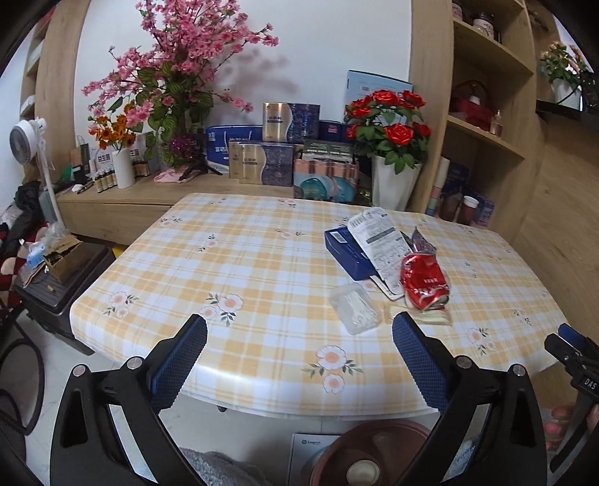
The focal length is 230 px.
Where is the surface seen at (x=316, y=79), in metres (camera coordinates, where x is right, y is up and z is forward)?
(0.078, 0.721, 0.789)

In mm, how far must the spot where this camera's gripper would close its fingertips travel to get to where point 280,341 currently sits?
187

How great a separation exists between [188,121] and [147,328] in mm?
1026

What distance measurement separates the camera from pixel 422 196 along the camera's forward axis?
0.675 metres

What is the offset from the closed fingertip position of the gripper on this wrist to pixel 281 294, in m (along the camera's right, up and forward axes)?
(-0.026, -0.039, 0.237)

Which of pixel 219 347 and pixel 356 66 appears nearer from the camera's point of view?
pixel 219 347

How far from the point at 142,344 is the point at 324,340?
260 mm

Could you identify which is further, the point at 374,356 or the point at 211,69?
the point at 211,69

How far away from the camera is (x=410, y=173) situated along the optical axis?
644mm

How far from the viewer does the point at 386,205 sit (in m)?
0.728

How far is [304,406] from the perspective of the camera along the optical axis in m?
0.226

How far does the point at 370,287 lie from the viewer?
39.3cm

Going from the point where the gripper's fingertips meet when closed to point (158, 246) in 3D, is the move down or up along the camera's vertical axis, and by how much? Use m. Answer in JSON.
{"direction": "up", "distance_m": 0.038}

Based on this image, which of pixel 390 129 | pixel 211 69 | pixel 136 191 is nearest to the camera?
pixel 390 129

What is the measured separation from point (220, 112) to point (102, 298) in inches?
37.52

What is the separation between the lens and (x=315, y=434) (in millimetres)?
492

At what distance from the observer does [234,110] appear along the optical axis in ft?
2.950

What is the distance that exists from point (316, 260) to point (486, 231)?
2.414 feet

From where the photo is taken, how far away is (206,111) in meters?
0.881

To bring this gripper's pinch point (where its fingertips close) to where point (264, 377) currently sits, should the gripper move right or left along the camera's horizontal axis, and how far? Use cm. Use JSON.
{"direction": "left", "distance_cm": 4.0}

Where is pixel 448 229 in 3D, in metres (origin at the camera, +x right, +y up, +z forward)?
(0.490, 0.063, 0.633)

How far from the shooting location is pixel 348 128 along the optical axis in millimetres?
800

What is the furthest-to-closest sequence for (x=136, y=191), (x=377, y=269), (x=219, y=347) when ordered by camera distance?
(x=136, y=191)
(x=377, y=269)
(x=219, y=347)

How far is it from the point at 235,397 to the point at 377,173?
717 millimetres

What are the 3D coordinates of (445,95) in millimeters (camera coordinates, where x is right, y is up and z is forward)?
(440, 458, 465)

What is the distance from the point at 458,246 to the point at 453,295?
0.243m
